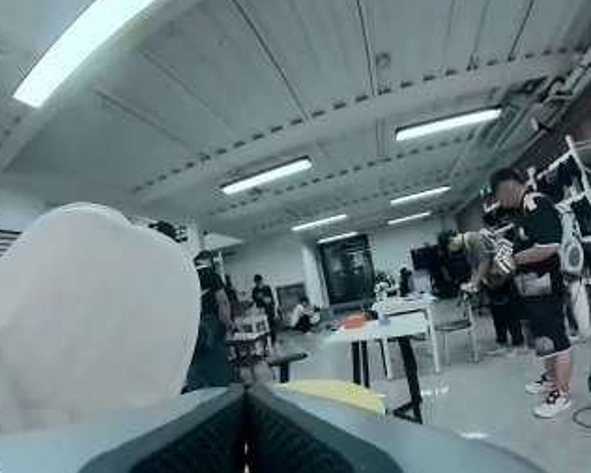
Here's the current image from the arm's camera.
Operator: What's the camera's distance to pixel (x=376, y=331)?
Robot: Around 6.5ft.
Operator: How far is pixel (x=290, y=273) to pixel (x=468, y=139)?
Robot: About 12.6ft.
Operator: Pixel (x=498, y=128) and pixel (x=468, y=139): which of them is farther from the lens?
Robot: Pixel (x=468, y=139) is the more distant one.
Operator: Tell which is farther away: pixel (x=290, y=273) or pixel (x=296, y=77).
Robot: Probably pixel (x=290, y=273).
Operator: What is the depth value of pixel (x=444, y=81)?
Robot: 8.6ft from the camera.
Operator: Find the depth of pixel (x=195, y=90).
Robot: Its depth is about 7.0ft.
